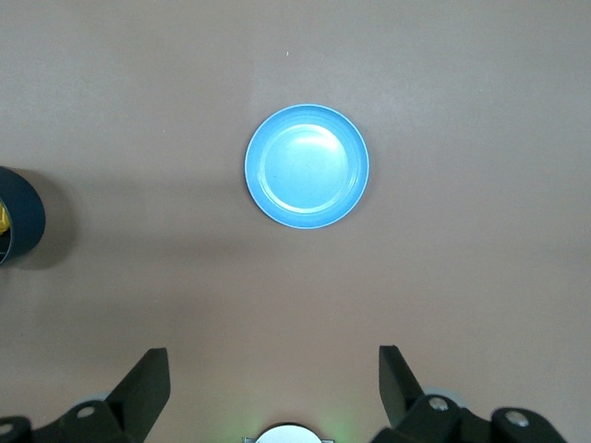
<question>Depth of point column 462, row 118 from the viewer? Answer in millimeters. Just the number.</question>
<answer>575</answer>
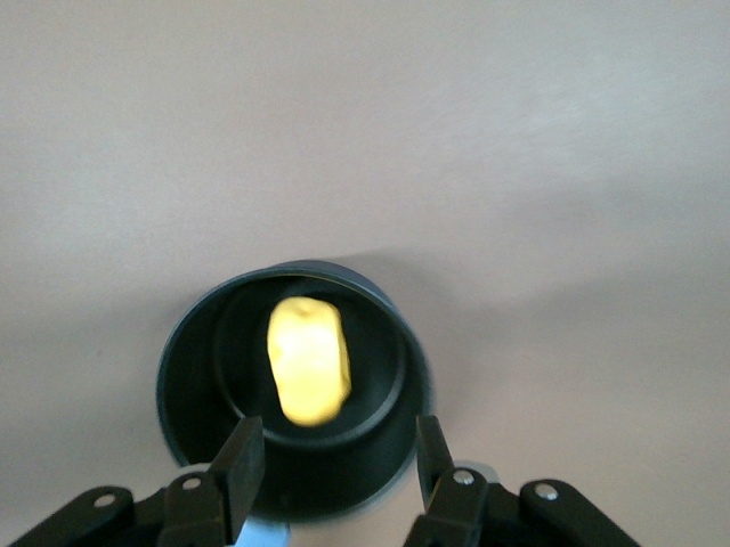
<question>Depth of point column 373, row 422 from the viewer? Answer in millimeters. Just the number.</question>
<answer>355</answer>
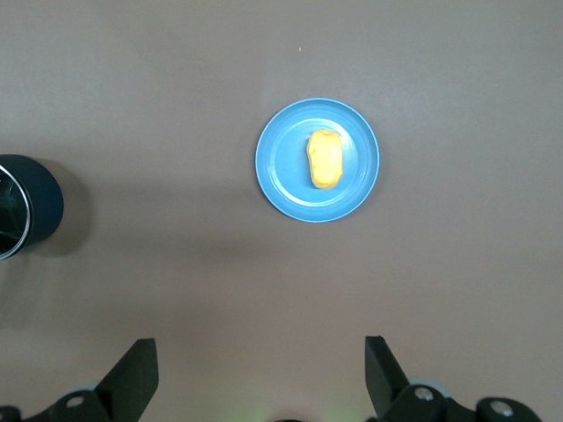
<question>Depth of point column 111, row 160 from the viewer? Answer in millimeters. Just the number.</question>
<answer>600</answer>
